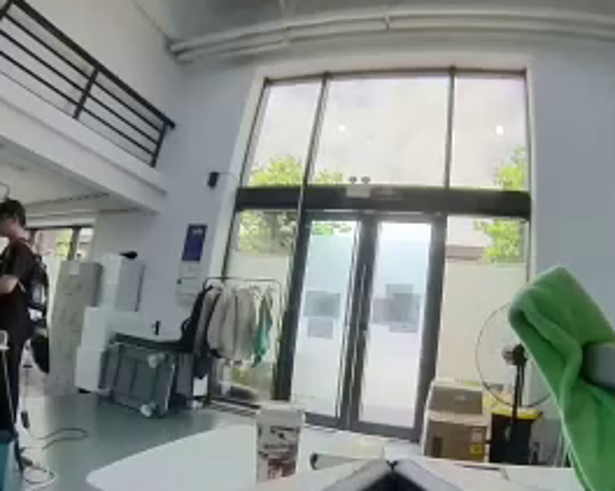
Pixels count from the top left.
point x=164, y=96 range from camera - 5.1 m
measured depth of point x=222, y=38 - 4.8 m
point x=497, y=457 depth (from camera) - 2.3 m
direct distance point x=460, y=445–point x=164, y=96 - 5.8 m
